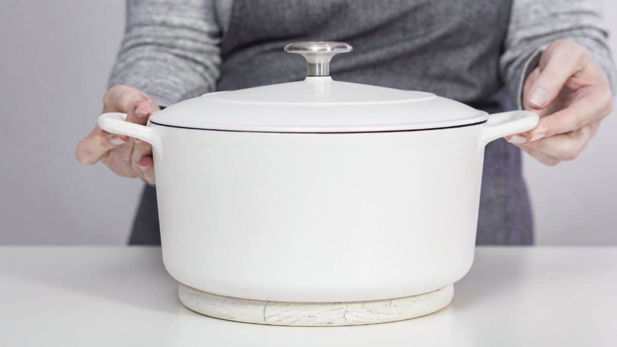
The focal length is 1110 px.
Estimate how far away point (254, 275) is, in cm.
83.7
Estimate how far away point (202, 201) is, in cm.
84.2
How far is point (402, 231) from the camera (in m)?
0.833
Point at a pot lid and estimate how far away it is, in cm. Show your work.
Location: (318, 104)
Endpoints: (150, 119), (485, 113)
Span in pixels = √((485 − 150)² + (119 − 113)²) = 335 px
True span ≈ 25.5 cm
Depth = focal length × true span / span in pixels = 1110 × 25.5 / 335 = 84.5 cm
